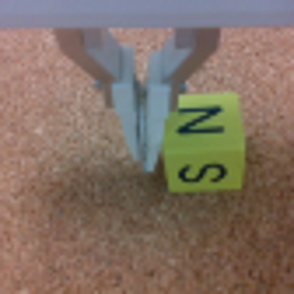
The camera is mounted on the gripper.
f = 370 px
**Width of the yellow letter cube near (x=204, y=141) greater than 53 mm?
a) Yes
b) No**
b)

